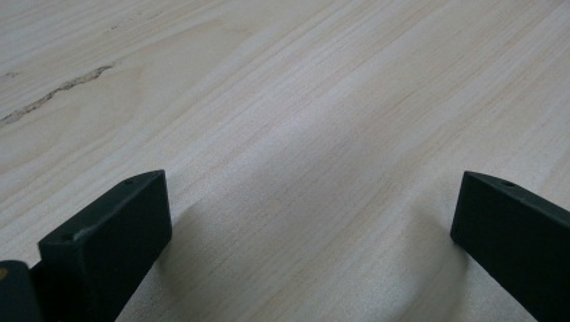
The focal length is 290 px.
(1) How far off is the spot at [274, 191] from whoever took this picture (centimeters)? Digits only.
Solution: 10.7
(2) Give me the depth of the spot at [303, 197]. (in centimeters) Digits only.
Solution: 10.6
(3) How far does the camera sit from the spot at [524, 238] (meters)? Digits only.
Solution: 0.066
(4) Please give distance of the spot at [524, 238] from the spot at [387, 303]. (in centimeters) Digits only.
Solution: 4.3
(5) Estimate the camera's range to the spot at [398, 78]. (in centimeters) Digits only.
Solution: 13.1
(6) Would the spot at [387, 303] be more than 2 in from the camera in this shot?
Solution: Yep.
